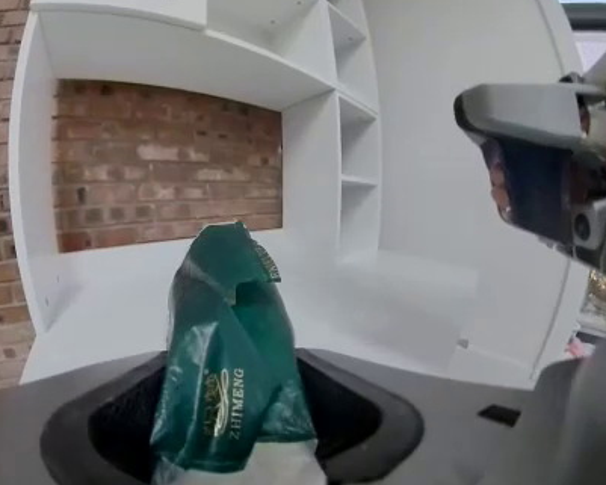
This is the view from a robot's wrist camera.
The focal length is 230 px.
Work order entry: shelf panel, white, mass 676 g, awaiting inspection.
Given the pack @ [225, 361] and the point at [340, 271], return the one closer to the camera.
the pack @ [225, 361]
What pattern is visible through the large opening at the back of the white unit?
A brick pattern
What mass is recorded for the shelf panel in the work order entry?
The recorded mass of the shelf panel is 676 g.
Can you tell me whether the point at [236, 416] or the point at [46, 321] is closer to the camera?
the point at [236, 416]
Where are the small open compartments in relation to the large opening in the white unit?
The small open compartments are to the right of the large opening.
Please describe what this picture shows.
A wrist or gripper camera views a green plastic package in the foreground, with a white shelving unit and a brick surface behind it.
